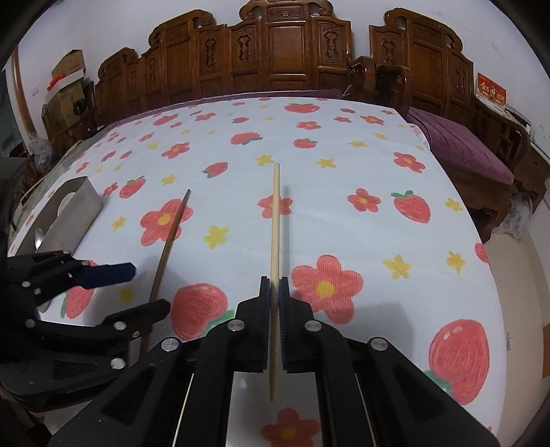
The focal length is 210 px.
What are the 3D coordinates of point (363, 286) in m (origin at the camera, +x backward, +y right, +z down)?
(-0.149, 0.069, 0.042)

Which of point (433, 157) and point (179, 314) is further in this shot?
point (433, 157)

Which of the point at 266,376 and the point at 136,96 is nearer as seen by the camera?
the point at 266,376

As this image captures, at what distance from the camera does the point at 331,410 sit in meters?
0.040

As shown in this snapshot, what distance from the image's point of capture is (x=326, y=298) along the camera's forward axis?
0.147 m

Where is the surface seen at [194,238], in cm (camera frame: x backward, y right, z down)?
(-19.3, -7.6, 0.6)

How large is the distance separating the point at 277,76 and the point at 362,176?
105.1cm

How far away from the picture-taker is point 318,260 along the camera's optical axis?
0.168 meters

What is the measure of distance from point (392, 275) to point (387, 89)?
2.539 feet

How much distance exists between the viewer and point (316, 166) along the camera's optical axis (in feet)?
0.832

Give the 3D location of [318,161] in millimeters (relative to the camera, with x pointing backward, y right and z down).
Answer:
(-262, 59, -92)

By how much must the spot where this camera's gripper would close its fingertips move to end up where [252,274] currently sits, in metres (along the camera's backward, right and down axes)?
(-0.035, -0.018, -0.003)

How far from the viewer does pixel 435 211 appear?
0.193m

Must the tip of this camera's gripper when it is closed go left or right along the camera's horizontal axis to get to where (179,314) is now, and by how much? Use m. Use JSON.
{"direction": "left", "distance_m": 0.074}

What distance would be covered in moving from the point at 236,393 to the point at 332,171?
0.804 feet

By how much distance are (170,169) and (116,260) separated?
164 mm

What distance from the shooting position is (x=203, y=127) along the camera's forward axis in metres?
0.386

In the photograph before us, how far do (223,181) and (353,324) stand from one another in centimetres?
20.7

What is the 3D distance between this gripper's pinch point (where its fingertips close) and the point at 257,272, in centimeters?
3.9

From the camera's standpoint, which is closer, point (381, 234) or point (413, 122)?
point (381, 234)

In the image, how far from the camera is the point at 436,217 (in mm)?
187

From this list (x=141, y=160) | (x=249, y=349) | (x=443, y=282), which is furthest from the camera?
(x=141, y=160)

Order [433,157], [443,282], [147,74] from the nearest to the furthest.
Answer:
[443,282]
[433,157]
[147,74]

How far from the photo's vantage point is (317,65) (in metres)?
0.850

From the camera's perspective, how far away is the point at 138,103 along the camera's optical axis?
3.725ft

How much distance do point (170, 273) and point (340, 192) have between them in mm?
189

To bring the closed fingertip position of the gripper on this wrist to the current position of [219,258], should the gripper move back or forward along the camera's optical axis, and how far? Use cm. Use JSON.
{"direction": "forward", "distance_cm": 4.7}
